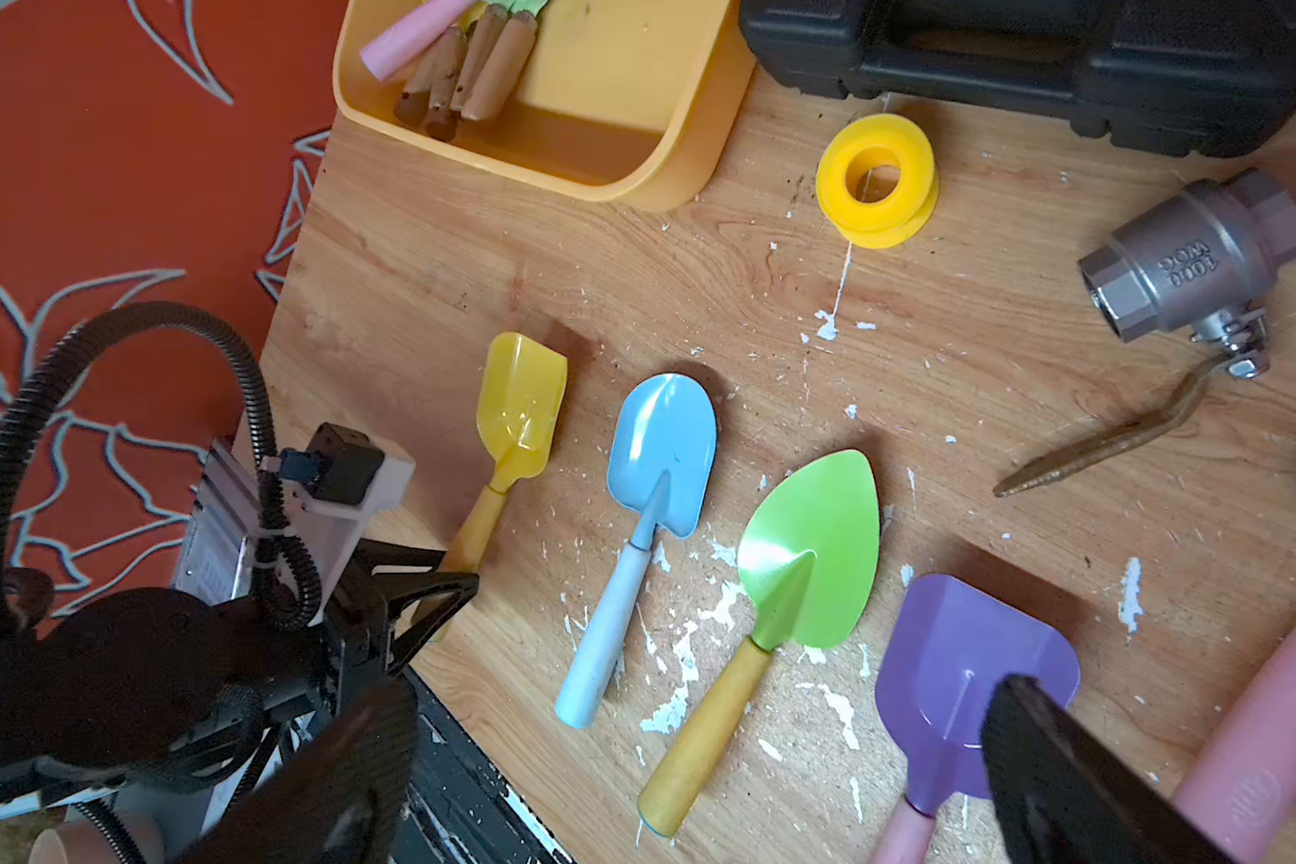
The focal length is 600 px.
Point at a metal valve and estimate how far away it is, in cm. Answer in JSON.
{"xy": [1186, 265], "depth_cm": 22.2}
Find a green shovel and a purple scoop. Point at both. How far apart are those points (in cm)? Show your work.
Green shovel: pixel (808, 553), depth ≈ 31.9 cm
Purple scoop: pixel (936, 655), depth ≈ 27.8 cm
Gap in the image plane ≈ 6.1 cm
Depth gap = 31.9 - 27.8 = 4.1 cm
Straight-line distance = sqrt(gap in the image plane^2 + depth gap^2) = sqrt(6.1^2 + 4.1^2) = 7.3 cm
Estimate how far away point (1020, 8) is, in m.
0.27
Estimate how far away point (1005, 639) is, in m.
0.26
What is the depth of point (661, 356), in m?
0.39
